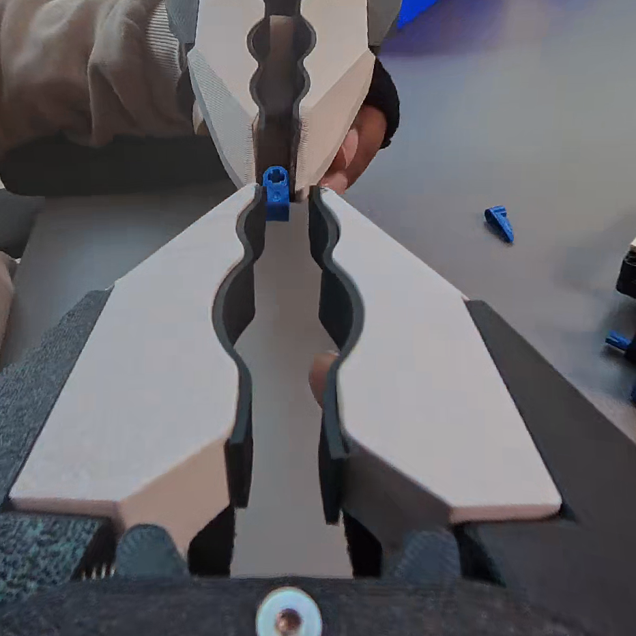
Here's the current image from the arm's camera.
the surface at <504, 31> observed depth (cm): 42.7
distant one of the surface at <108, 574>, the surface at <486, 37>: surface at <486, 37>
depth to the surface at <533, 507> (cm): 6.9
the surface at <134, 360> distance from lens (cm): 8.2
